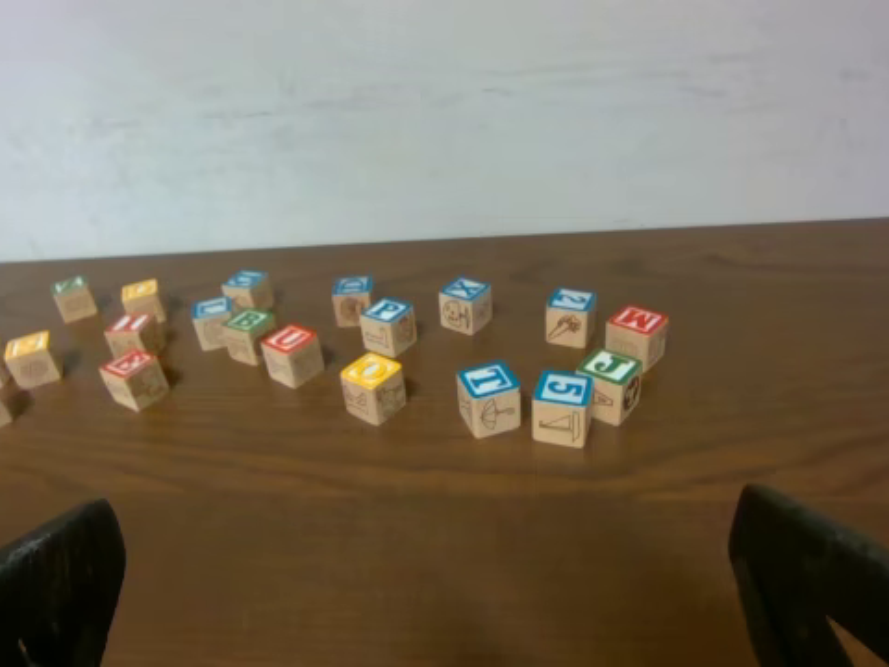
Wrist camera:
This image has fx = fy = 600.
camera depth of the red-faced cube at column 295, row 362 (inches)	16.3
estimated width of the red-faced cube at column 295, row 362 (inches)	1.5
